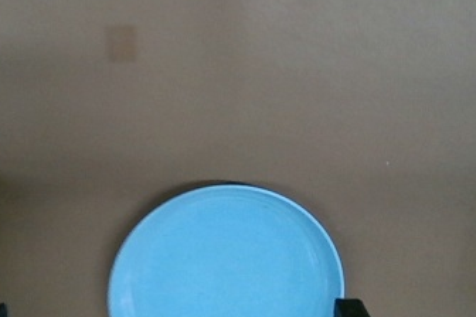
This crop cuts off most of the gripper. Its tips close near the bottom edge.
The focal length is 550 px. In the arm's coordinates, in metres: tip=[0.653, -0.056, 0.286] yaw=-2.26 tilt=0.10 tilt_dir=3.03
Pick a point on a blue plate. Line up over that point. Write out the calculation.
Blue plate: pixel (225, 287)
Going straight down, the gripper lands at: (177, 120)
Offset right in the image ≈ 0.037 m
Offset up in the image ≈ -0.148 m
Image right, in the arm's axes = (cos(yaw), sin(yaw)) = (cos(-2.26), sin(-2.26)) = (-0.636, -0.772)
Image up, in the arm's axes = (-sin(yaw), cos(yaw)) = (0.772, -0.636)
Move = offset right × image right + offset up × image up = 0.037 × (-0.636, -0.772) + (-0.148) × (0.772, -0.636) = (-0.138, 0.066) m
Goal = tip + move = (0.653, -0.056) + (-0.138, 0.066) = (0.515, 0.010) m
Length of the move = √((-0.138)² + 0.066²) = 0.153 m
Lined up before the move (within 0.02 m)? 0.153 ≥ 0.02, so no
